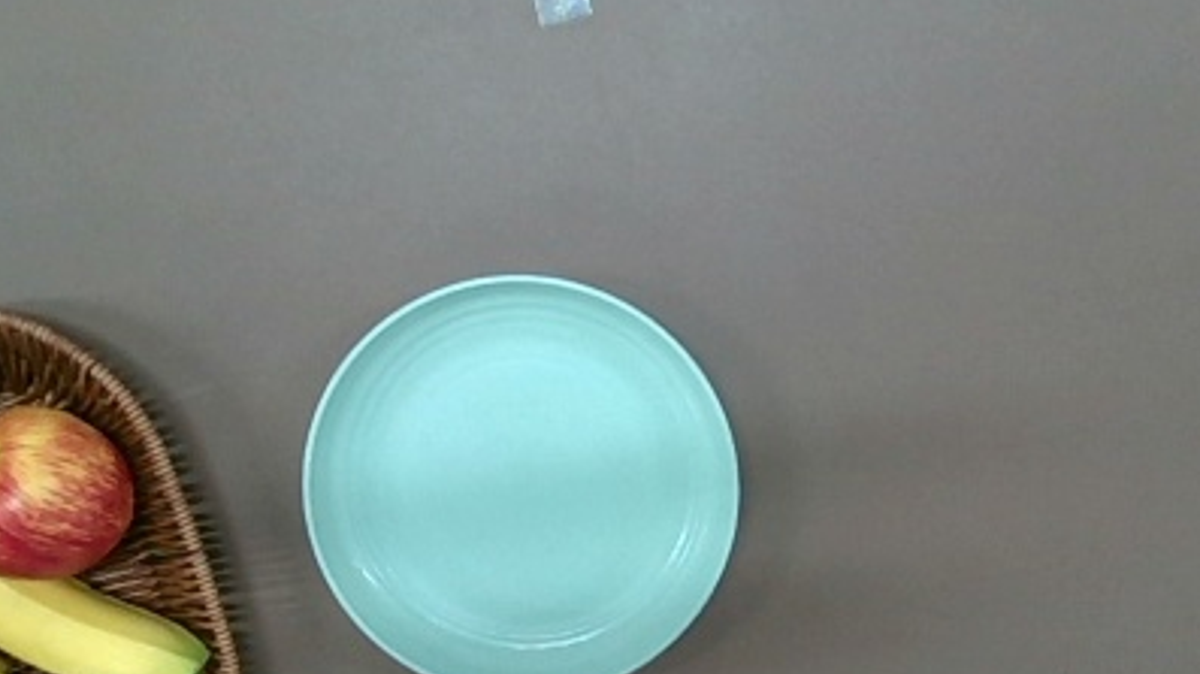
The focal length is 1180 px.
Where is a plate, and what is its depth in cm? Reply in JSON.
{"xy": [524, 482], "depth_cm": 54.8}
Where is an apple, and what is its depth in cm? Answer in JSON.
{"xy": [31, 500], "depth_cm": 47.5}
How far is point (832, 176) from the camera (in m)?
0.529
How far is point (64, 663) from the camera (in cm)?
51.6
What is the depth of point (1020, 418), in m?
0.550
